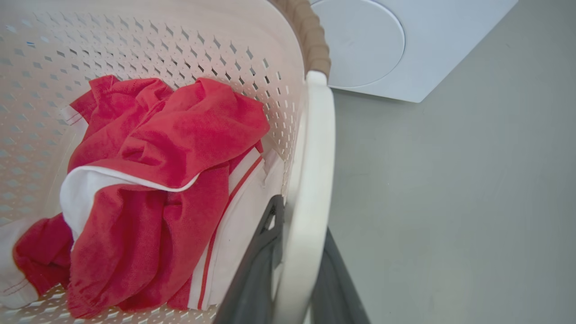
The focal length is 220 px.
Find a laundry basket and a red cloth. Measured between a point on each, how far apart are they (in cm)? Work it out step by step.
Laundry basket: at (246, 43), depth ≈ 15.0 cm
Red cloth: at (163, 136), depth ≈ 16.7 cm
Offset across the image ≈ 9.0 cm
Depth offset = 16.7 - 15.0 = 1.7 cm
Total distance = sqrt(offset across the image^2 + depth offset^2) = sqrt(9.0^2 + 1.7^2) = 9.2 cm
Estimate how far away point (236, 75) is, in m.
0.182
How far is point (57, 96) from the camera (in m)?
0.202
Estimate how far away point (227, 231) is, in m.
0.206
